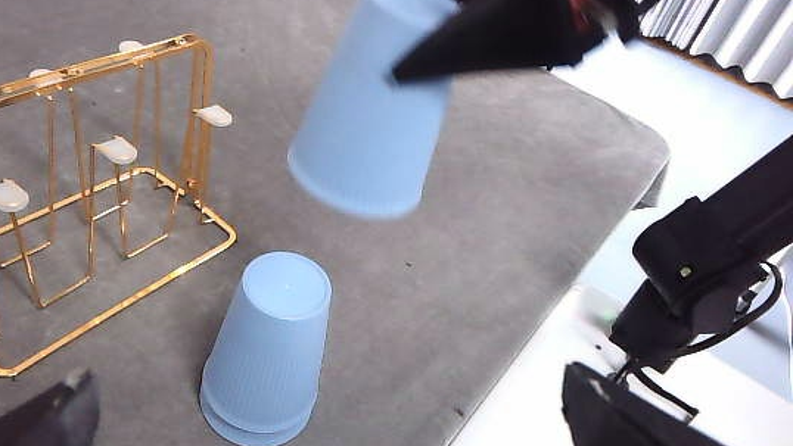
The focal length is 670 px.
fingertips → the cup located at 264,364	0.310 metres.
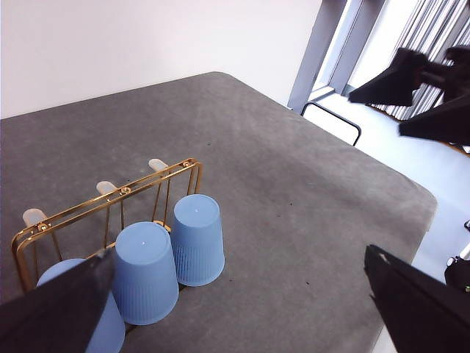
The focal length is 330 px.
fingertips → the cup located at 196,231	0.286 metres.
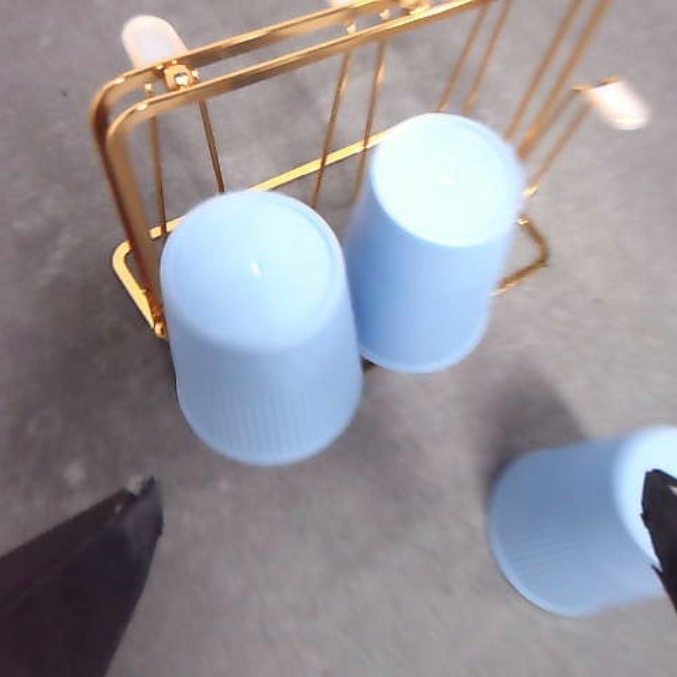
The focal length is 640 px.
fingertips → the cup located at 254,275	0.105 metres.
